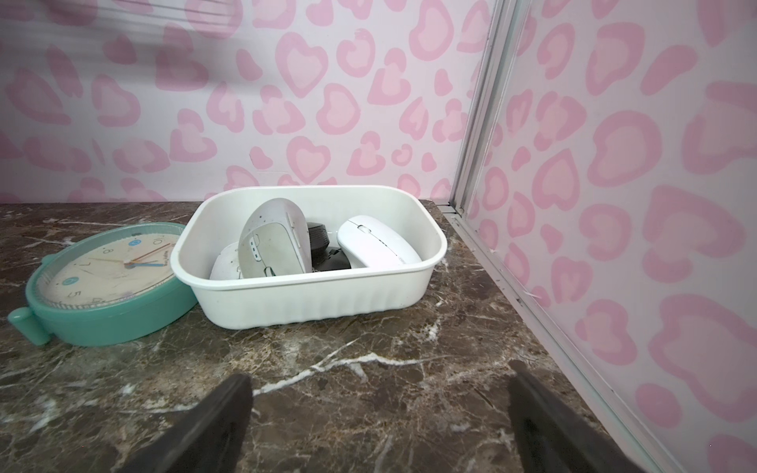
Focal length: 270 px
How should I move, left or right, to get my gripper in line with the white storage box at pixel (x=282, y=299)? left
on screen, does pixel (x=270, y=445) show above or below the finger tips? below
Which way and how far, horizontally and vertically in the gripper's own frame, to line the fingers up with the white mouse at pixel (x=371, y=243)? left 0.2 in; down 1.6 in
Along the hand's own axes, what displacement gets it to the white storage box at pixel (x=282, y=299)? left 3.1 in; down 2.1 in; forward 4.4 in
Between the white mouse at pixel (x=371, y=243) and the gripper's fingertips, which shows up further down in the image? the gripper's fingertips
